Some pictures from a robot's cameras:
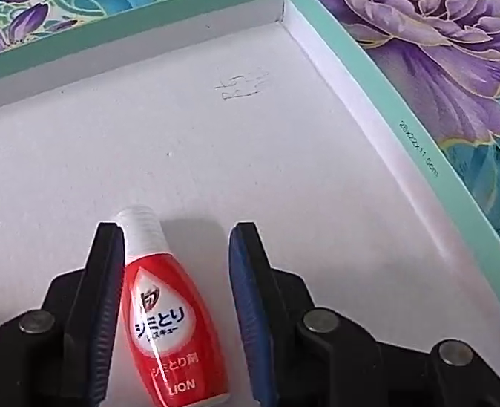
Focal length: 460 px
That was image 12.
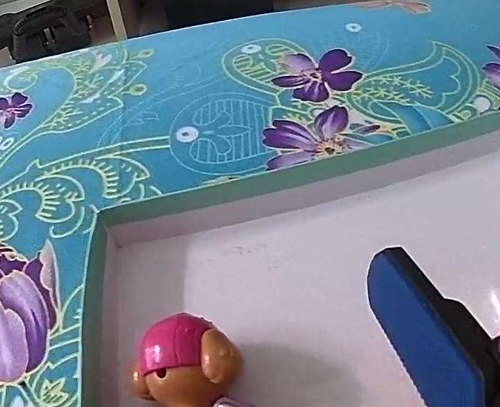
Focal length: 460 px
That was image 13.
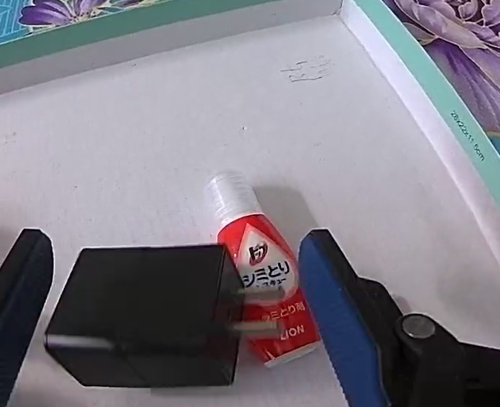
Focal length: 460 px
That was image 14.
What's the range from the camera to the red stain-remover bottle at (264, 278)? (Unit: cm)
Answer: 15.6 cm
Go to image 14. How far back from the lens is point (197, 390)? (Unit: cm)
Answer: 15.5 cm
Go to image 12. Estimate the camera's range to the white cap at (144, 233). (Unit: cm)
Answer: 15.7 cm
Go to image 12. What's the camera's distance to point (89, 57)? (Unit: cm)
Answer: 20.5 cm
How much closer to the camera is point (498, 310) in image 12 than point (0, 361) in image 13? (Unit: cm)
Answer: 5.2 cm
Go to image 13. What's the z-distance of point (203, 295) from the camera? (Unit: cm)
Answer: 22.4 cm
